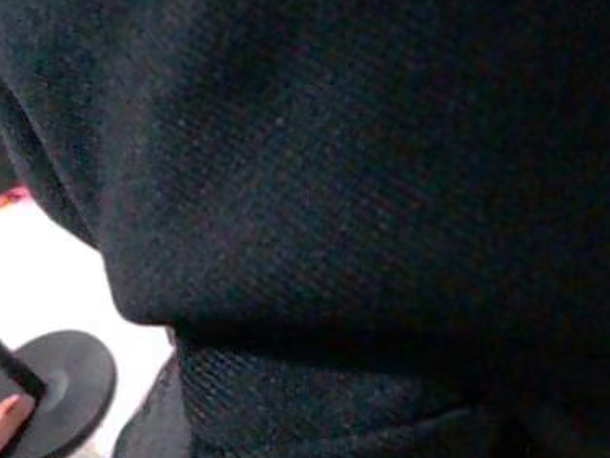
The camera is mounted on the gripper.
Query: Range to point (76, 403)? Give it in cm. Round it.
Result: 103 cm
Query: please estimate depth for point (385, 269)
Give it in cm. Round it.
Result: 5 cm
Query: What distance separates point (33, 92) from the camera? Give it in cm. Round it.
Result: 6 cm
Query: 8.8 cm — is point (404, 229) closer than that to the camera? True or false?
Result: true
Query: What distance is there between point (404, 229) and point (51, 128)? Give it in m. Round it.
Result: 0.04 m
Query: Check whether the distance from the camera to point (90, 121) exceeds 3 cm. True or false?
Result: true
